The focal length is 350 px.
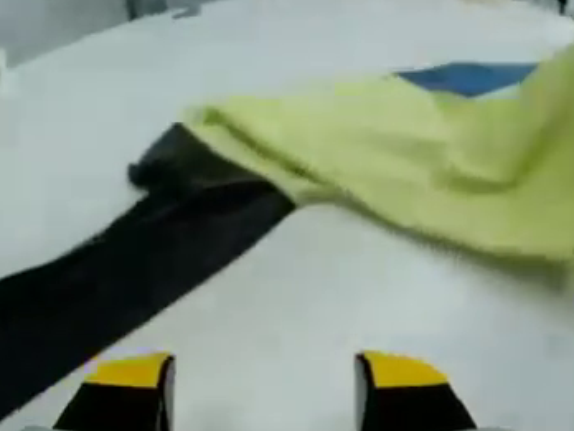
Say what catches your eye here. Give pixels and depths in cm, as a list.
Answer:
- white table [272, 301]: 18.8 cm
- long dark garment [83, 301]: 17.6 cm
- yellow-green cloth [454, 161]: 25.6 cm

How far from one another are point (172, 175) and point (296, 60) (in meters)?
0.295

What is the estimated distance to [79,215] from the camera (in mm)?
241

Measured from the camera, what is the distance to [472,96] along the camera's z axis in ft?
1.175

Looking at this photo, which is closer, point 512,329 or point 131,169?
point 512,329

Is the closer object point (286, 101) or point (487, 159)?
point (487, 159)

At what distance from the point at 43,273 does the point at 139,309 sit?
0.246 feet

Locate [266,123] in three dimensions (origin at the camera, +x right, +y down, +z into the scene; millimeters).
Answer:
(-17, -77, 286)

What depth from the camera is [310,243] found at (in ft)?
0.712

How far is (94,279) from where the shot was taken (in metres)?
0.185

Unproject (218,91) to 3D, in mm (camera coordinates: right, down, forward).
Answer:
(-78, -144, 385)

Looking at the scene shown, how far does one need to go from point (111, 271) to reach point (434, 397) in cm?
18.3

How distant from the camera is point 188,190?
9.21 inches

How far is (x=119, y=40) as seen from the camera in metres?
0.652

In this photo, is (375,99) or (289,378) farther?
(375,99)

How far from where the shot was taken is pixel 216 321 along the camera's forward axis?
0.180m

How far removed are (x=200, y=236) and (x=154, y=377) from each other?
0.431 ft

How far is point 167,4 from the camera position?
145.0 centimetres
